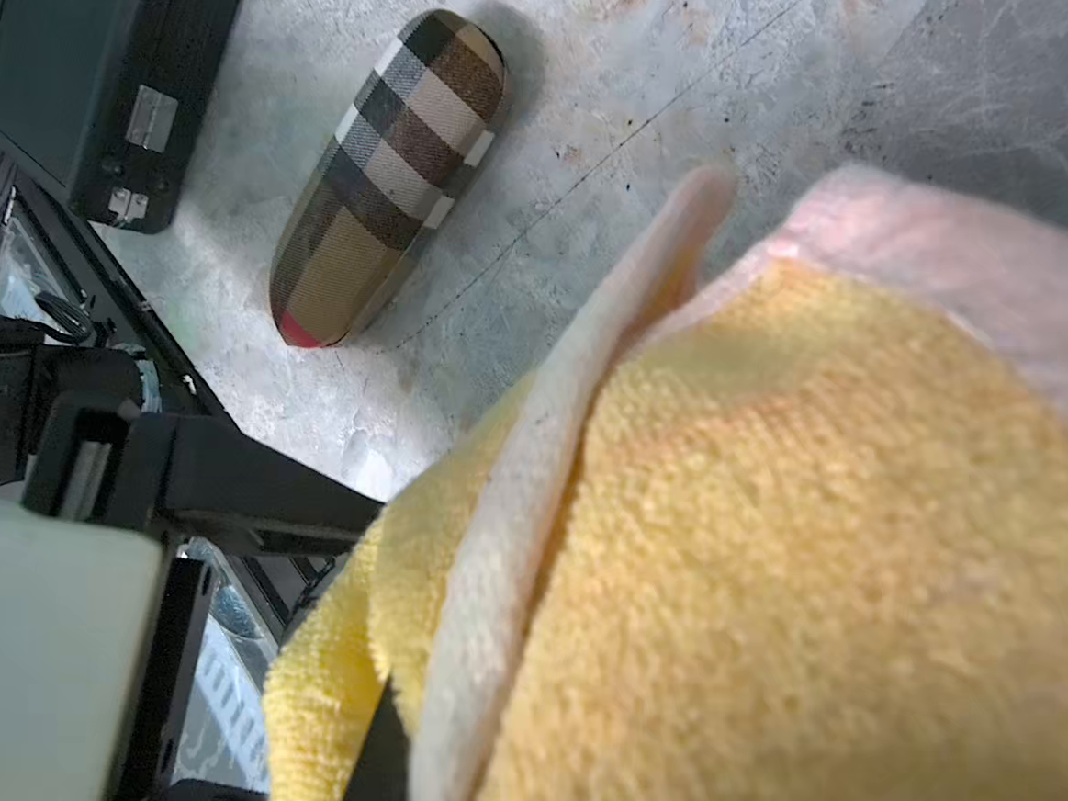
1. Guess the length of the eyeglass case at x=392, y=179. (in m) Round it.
0.16
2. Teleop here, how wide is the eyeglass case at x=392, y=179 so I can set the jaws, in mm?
63
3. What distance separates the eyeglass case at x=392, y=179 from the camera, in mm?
269
